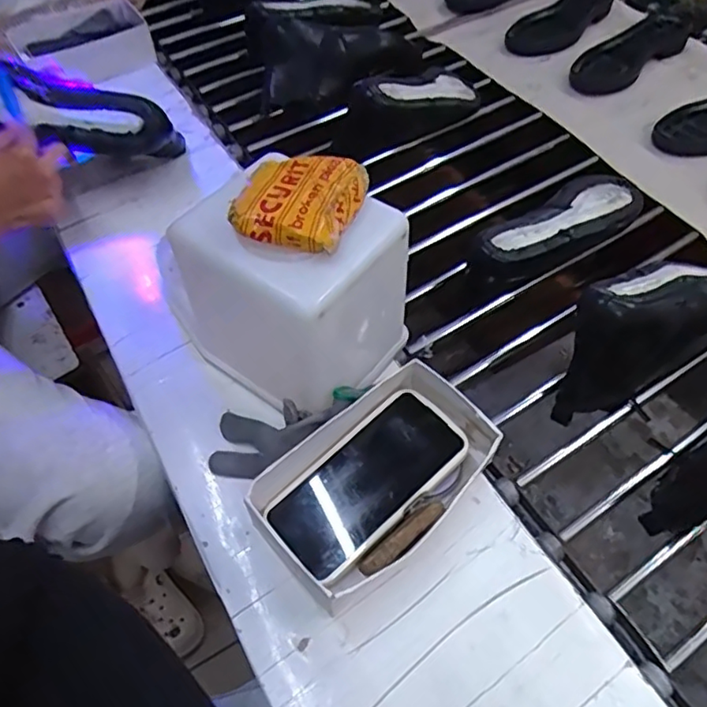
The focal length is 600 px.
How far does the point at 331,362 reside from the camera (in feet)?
1.63

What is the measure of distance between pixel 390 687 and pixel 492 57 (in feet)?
3.16

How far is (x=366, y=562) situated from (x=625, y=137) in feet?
2.39

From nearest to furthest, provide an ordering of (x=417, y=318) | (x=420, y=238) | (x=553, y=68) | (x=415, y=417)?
(x=415, y=417), (x=417, y=318), (x=420, y=238), (x=553, y=68)

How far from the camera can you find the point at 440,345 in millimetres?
655

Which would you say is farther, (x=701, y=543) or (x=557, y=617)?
(x=701, y=543)

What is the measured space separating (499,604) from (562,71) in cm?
85.7

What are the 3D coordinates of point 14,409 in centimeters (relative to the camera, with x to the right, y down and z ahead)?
(-32.9, 5.5, 58.3)

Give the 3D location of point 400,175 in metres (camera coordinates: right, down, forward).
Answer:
(0.065, -0.246, 0.831)

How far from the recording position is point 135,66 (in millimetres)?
965

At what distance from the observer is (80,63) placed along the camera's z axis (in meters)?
0.91

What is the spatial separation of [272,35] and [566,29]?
514 mm

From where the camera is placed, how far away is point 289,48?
89.5 centimetres

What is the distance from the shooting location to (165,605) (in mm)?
1144

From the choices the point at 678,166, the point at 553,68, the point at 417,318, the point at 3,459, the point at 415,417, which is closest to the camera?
the point at 415,417

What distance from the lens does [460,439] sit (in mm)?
489

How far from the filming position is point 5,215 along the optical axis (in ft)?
1.92

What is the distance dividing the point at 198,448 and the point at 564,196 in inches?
19.44

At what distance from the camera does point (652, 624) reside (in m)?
0.63

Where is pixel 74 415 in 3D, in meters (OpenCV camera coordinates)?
(-0.266, 0.059, 0.574)

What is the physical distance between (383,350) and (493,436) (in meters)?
0.14

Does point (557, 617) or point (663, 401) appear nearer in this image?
point (557, 617)

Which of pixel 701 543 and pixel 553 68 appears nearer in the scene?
pixel 701 543
